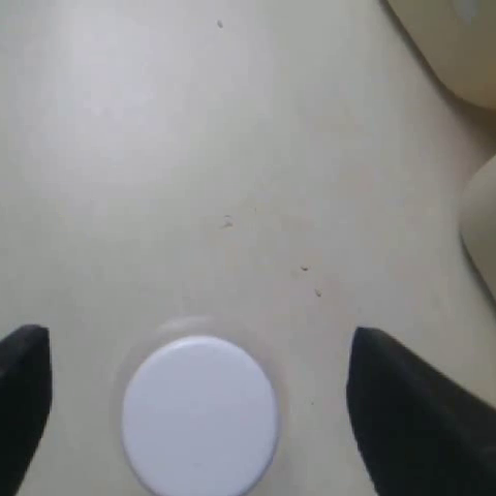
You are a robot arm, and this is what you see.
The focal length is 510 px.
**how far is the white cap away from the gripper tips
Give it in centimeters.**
1.4 centimeters

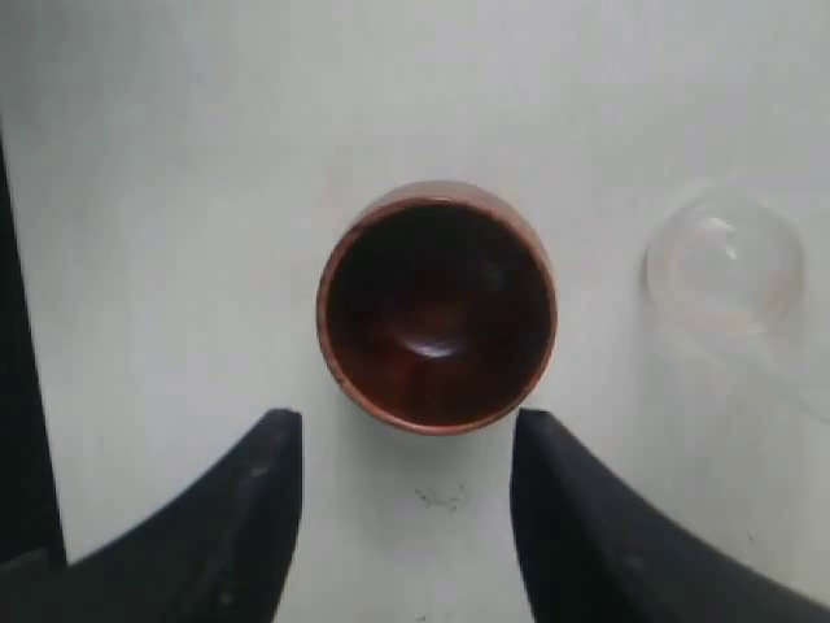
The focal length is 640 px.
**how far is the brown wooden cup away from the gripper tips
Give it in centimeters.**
11.8 centimeters

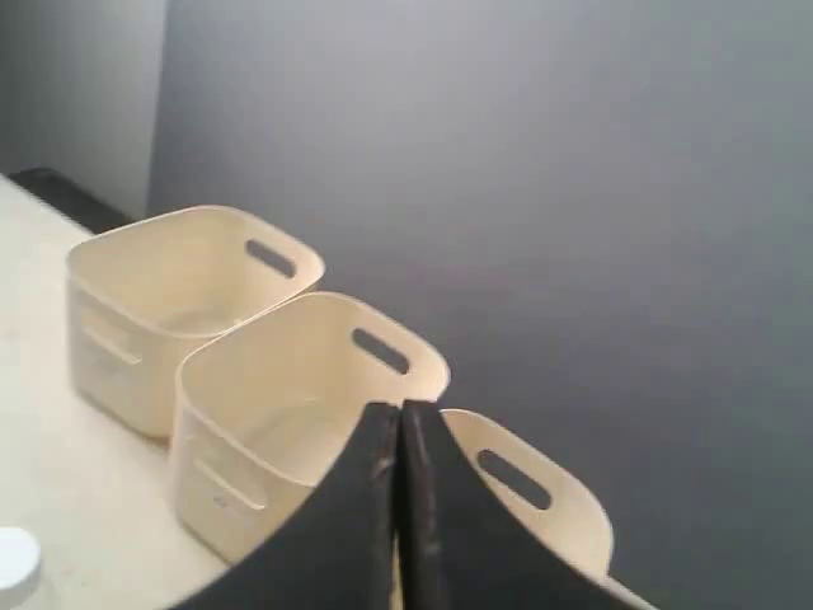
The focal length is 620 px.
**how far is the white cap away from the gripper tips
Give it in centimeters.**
32.0 centimeters

